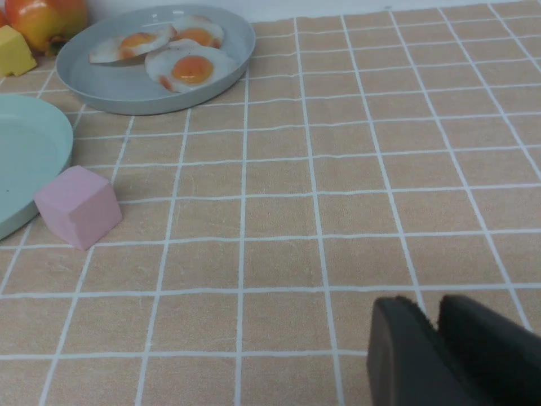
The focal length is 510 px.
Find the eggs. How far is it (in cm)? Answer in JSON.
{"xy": [191, 69], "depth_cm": 45.6}
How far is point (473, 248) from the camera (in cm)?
29.6
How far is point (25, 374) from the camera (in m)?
0.27
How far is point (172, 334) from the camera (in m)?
0.28
